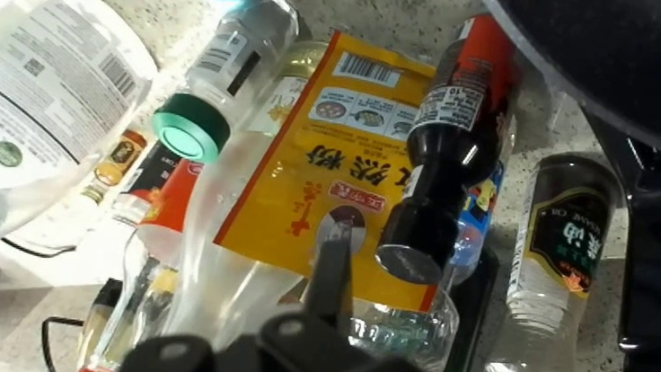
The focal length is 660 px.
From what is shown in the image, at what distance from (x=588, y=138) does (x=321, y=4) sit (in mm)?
191

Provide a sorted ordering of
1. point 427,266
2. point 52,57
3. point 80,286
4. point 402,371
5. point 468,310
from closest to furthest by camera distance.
point 402,371, point 427,266, point 52,57, point 468,310, point 80,286

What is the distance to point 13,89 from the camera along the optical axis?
451 mm

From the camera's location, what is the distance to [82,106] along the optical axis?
1.576ft

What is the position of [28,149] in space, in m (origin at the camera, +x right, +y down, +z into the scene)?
(-0.193, -0.023, 0.454)

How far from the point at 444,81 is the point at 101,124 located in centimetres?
26.9

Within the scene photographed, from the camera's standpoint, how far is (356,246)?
1.136ft

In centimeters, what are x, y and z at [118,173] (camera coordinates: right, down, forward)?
(-18.5, -1.0, 61.1)

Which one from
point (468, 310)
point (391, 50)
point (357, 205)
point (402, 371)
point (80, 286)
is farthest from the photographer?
point (80, 286)

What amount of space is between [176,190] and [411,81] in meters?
0.17

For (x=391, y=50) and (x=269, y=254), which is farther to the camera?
(x=391, y=50)

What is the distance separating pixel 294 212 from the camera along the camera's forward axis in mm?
357

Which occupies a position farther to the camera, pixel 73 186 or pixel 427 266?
pixel 73 186

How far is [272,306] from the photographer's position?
1.322ft

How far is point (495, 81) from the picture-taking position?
0.34 metres

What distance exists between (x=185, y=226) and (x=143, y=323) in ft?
0.38

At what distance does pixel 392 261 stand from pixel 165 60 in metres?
0.30

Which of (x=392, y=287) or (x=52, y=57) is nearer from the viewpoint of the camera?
(x=392, y=287)

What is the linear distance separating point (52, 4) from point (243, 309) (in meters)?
0.25

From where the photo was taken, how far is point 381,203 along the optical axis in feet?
1.18

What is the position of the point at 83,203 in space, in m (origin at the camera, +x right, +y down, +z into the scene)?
(-0.283, 0.021, 0.806)

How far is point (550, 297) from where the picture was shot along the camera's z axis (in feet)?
1.26

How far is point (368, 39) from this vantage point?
42.3 cm
